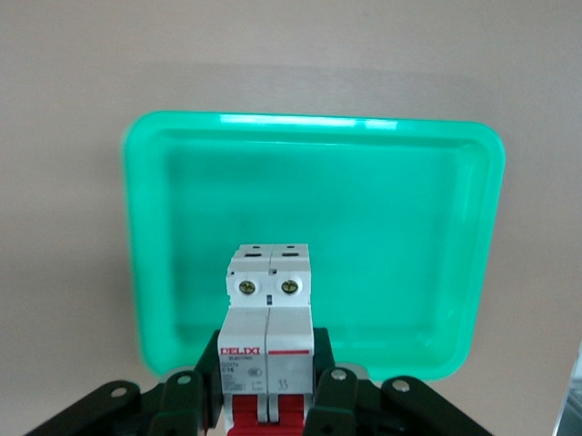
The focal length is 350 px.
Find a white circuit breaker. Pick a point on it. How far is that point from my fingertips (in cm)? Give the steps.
Where the fingertips would meet: at (269, 347), depth ≈ 16.4 cm
White circuit breaker: at (265, 340), depth ≈ 13.6 cm
Ahead = object depth - fingertip depth = 13.6 - 16.4 = -2.8 cm
Right of the fingertips ≈ 0.0 cm
Down from the fingertips ≈ -1.3 cm
Straight-line distance = √(ahead² + right² + down²) = √((-2.8)² + 0.0² + (-1.3)²) = 3.1 cm
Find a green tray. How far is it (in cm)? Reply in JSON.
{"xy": [388, 199], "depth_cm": 34.3}
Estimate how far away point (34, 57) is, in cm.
29.6
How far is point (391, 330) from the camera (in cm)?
38.3
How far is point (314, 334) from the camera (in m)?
0.147
